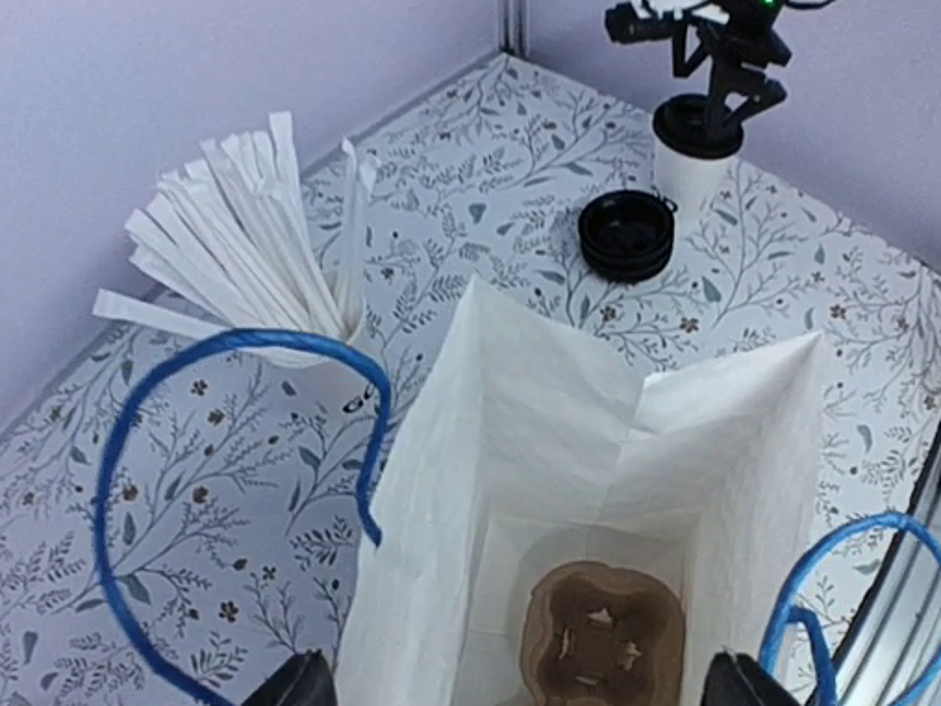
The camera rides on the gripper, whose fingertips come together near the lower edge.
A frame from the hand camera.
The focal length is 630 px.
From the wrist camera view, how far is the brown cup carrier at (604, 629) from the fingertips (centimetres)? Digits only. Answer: 33.6
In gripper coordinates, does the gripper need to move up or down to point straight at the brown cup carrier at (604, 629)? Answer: down
